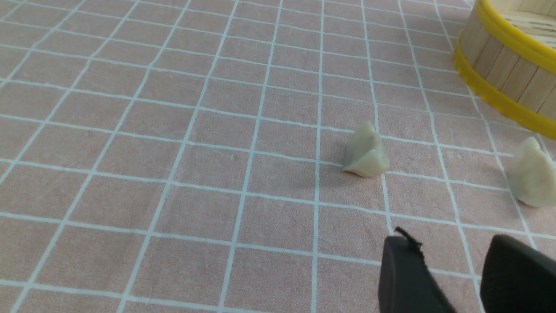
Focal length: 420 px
Okay, the surface at (481, 68) versus the surface at (173, 200): which one's closer to the camera?
=> the surface at (173, 200)
closest to cam between the surface at (95, 306) and the surface at (264, 157)?
=> the surface at (95, 306)
What's the depth to the surface at (280, 265), in mm?
=> 250 millimetres
What is the depth value of the surface at (252, 257), in mm?
=> 252 millimetres
What's the camera's distance to the surface at (160, 219), in mm?
=> 264 millimetres
how far is it the surface at (280, 265) to the surface at (95, 306)
Report lengths in mm.
=> 101 millimetres
